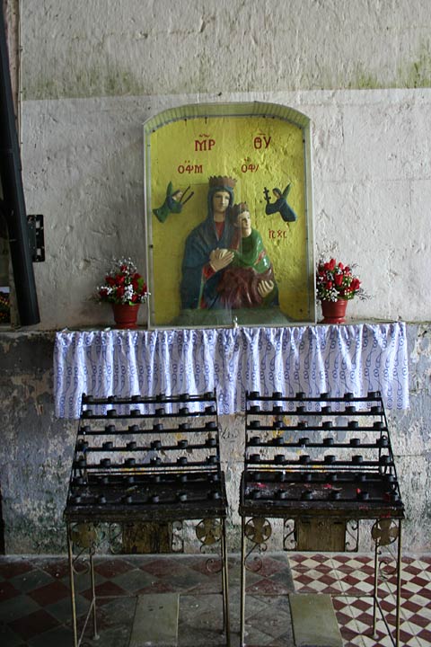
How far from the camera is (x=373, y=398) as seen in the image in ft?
13.6

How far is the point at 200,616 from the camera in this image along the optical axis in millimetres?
4422

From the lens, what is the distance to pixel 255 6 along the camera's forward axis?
5426 millimetres

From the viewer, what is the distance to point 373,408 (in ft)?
13.5

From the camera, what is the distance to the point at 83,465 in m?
3.96

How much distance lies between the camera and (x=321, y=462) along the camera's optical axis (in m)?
3.89

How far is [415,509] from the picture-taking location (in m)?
5.43

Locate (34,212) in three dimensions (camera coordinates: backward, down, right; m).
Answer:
(-5.50, -0.90, -1.46)

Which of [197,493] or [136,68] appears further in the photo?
[136,68]

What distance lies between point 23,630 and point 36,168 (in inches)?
134

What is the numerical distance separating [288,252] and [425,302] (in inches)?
46.5

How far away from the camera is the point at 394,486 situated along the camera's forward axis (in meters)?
3.79

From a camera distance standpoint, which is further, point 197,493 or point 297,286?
point 297,286

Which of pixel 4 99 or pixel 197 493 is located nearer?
pixel 197 493

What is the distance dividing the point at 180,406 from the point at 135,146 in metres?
2.12

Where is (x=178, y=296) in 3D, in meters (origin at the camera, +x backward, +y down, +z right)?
(-5.36, -0.21, -0.29)

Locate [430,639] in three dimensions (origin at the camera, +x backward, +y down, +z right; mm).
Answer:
(-4098, 1902, 1296)

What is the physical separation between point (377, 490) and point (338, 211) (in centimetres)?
245

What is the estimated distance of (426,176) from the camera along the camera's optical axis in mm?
5426

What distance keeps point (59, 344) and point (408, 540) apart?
3132mm

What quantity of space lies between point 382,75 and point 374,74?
66mm
